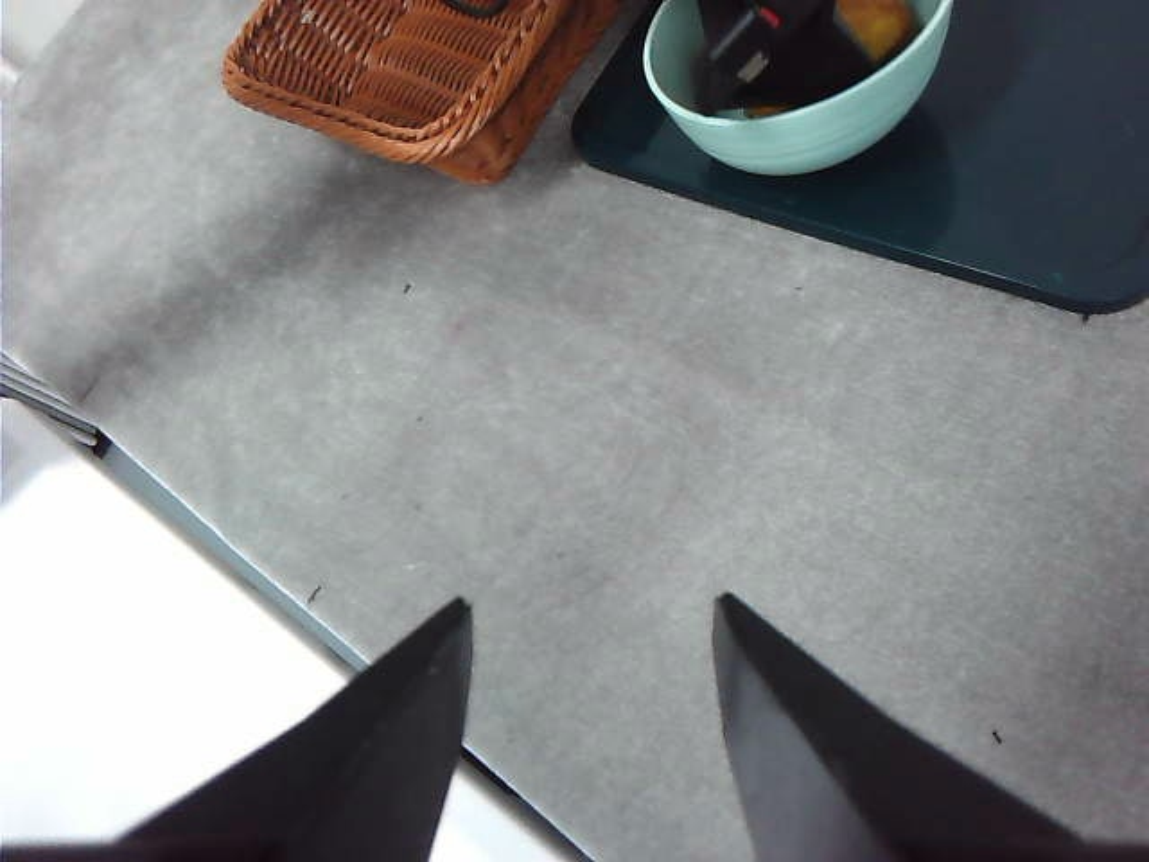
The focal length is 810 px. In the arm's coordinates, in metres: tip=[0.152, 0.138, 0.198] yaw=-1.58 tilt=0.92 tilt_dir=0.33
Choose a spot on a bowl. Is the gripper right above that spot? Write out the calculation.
Bowl: at (808, 126)
Where the gripper would land: (799, 748)
Gap right in the image ≈ 0.037 m
Gap up in the image ≈ 0.195 m
Image right, in the arm's axes = (cos(yaw), sin(yaw)) = (cos(-1.58), sin(-1.58)) = (-0.009, -1.000)
Image up, in the arm's axes = (-sin(yaw), cos(yaw)) = (1.000, -0.009)
Move = gap right × image right + gap up × image up = 0.037 × (-0.009, -1.000) + 0.195 × (1.000, -0.009) = (0.195, -0.039) m
New position = tip + move = (0.152, 0.138) + (0.195, -0.039) = (0.347, 0.099) m
Length of the move = √(0.195² + (-0.039)²) = 0.199 m
Lined up (within 0.02 m)? 0.199 ≥ 0.02, so no
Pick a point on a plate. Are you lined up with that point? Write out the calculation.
Plate: at (1006, 200)
Where the gripper would land: (799, 748)
Gap right in the image ≈ 0.102 m
Gap up in the image ≈ 0.195 m
Image right, in the arm's axes = (cos(yaw), sin(yaw)) = (cos(-1.58), sin(-1.58)) = (-0.009, -1.000)
Image up, in the arm's axes = (-sin(yaw), cos(yaw)) = (1.000, -0.009)
Move = gap right × image right + gap up × image up = 0.102 × (-0.009, -1.000) + 0.195 × (1.000, -0.009) = (0.194, -0.104) m
New position = tip + move = (0.152, 0.138) + (0.194, -0.104) = (0.346, 0.034) m
Length of the move = √(0.194² + (-0.104)²) = 0.220 m
Lined up (within 0.02 m)? 0.220 ≥ 0.02, so no
